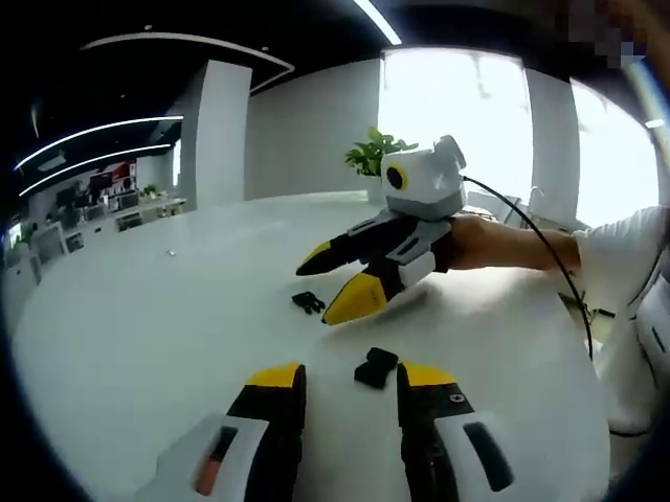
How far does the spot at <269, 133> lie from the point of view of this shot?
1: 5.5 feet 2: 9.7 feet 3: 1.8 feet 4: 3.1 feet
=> 2
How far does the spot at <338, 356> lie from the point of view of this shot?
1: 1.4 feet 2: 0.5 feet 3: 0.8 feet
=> 2
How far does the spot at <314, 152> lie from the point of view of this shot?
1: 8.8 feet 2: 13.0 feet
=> 1
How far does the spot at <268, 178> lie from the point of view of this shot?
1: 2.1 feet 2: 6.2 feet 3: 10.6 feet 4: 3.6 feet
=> 3
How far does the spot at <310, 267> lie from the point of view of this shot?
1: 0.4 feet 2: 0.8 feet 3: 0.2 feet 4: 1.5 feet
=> 2
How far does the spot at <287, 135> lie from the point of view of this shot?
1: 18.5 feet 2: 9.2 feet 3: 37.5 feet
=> 2
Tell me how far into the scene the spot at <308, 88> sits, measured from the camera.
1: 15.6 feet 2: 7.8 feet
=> 2
